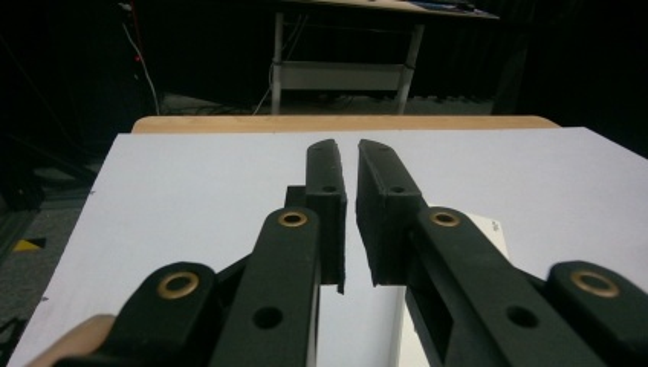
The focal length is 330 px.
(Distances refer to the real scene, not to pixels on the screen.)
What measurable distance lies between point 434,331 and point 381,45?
233.5cm

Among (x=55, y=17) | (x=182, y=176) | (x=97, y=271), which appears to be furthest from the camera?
(x=55, y=17)

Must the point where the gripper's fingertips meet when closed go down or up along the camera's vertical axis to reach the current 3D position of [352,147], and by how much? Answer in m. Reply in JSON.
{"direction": "up", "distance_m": 0.055}

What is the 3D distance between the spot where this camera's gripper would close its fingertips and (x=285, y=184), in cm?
28.2

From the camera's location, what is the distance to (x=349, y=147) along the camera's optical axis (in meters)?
0.48

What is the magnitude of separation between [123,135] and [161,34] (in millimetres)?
1723

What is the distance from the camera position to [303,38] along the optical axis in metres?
2.09

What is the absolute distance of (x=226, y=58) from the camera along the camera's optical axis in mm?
1907

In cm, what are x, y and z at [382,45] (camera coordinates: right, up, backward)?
(38.5, 91.2, -217.7)

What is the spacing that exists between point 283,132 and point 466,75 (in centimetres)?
257.7

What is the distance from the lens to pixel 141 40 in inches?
69.01

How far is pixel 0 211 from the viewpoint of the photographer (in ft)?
4.27

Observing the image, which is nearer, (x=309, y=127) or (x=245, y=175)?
(x=245, y=175)

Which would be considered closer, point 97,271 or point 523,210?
point 97,271

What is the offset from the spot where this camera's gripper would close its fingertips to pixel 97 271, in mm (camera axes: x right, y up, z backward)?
(-191, -68, -151)

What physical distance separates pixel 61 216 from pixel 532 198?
1.61 metres

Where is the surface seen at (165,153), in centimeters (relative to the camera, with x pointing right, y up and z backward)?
(-19.8, 3.8, -41.3)

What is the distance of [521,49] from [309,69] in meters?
1.05

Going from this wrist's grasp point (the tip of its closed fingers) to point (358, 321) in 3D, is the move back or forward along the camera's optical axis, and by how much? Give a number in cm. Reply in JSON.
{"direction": "forward", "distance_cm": 13.9}

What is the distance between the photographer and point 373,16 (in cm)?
112.0

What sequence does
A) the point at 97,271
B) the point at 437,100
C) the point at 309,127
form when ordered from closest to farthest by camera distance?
the point at 97,271 < the point at 309,127 < the point at 437,100

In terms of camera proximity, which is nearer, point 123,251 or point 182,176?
point 123,251

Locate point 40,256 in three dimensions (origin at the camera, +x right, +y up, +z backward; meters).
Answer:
(-1.002, -0.255, -1.162)

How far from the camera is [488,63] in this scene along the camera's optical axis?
2616mm

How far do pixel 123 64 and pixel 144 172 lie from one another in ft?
4.52

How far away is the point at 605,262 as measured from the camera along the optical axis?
0.33 metres

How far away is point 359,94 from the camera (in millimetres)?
2553
